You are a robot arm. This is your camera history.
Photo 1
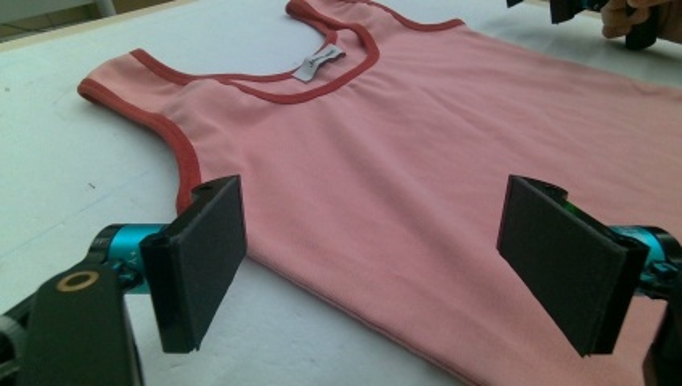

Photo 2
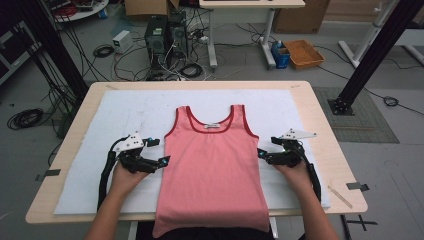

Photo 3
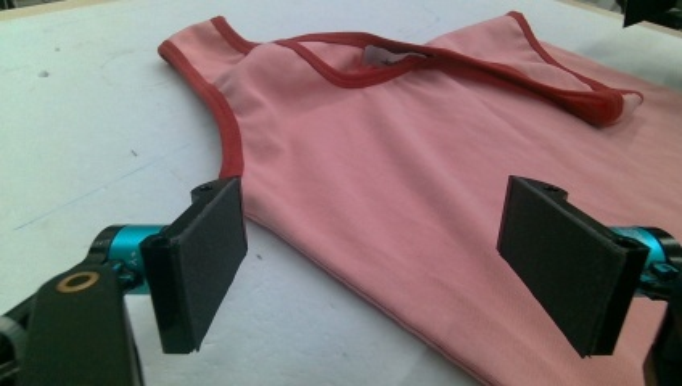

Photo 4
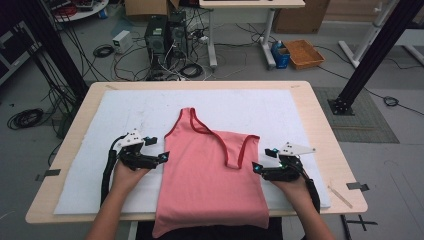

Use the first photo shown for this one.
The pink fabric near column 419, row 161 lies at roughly 0.20 m from the camera.
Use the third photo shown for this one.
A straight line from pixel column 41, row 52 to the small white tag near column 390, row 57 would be 0.23 m long.
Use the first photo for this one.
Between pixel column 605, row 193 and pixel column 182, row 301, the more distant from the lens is pixel column 605, row 193.
